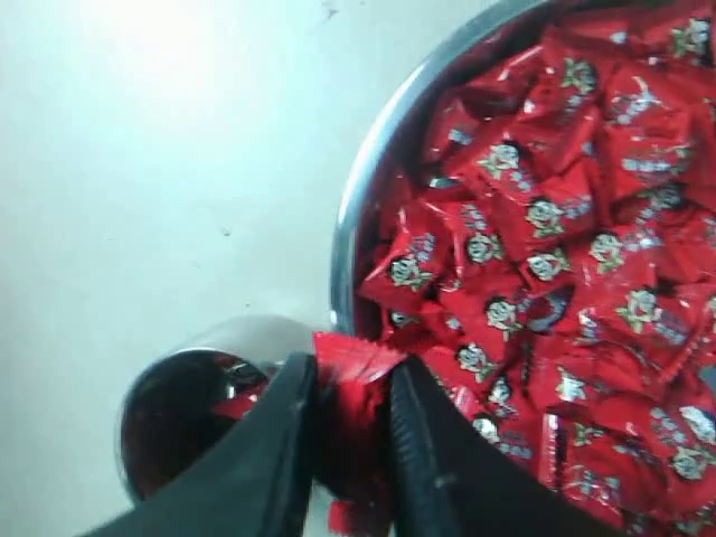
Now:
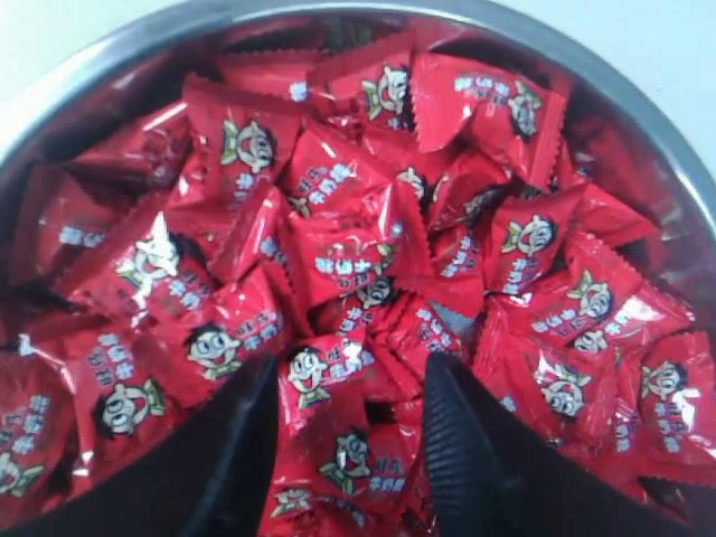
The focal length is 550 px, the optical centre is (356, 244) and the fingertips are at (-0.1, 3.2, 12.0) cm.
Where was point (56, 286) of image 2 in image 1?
[443, 167]
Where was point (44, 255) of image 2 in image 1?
[439, 146]
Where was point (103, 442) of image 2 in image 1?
[467, 265]
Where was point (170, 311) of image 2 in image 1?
[512, 191]
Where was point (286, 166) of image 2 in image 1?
[604, 93]
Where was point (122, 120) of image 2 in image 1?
[493, 60]
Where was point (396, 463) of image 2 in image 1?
[678, 321]
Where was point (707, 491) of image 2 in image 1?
out of view
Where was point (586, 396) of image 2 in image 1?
out of view
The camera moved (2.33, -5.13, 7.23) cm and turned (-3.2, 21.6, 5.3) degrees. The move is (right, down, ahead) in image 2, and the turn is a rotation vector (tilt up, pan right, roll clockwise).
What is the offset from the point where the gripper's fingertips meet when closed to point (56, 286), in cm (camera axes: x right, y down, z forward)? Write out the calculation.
Match in image 1: (443, 167)
Lens distortion: small
With the camera's turn undone = (443, 167) rotated by (3.2, -21.6, -5.3) degrees = (224, 136)
Parallax in x = 224 - 56 = 168 px
Pixels from centre = 224 - 356 = -132 px
Depth = (focal length * move right - pixels from centre * move ahead) / parallax = (550 * 2.33 - (-132) * 7.23) / 168 = (1281.5 - (-954.36)) / 168 = 2235.86 / 168 = 13.3 cm
Right of the camera = (x - centre x) * depth / focal length = (56 - 356) * 13.3 / 550 = -7.3 cm
Down from the camera = (y - centre y) * depth / focal length = (286 - 244) * 13.3 / 550 = 1.0 cm
From the fingertips = (right, down, depth) - fingertips = (-7.3, 1.0, 13.3) - (-0.1, 3.2, 12.0) = (-7.2, -2.2, 1.3) cm
Between the fingers? no
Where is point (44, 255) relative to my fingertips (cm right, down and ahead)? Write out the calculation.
Match in image 1: (439, 146)
Lens distortion: small
With the camera's turn undone = (439, 146) rotated by (3.2, -21.6, -5.3) degrees = (217, 114)
Parallax in x = 217 - 44 = 173 px
Pixels from centre = 217 - 356 = -139 px
Depth = (focal length * move right - pixels from centre * move ahead) / parallax = (550 * 2.33 - (-139) * 7.23) / 173 = (1281.5 - (-1004.97)) / 173 = 2286.47 / 173 = 13.2 cm
Right of the camera = (x - centre x) * depth / focal length = (44 - 356) * 13.2 / 550 = -7.5 cm
Down from the camera = (y - centre y) * depth / focal length = (255 - 244) * 13.2 / 550 = 0.3 cm
From the fingertips = (right, down, depth) - fingertips = (-7.5, 0.3, 13.2) - (-0.1, 3.2, 12.0) = (-7.4, -2.9, 1.2) cm
Between the fingers? no
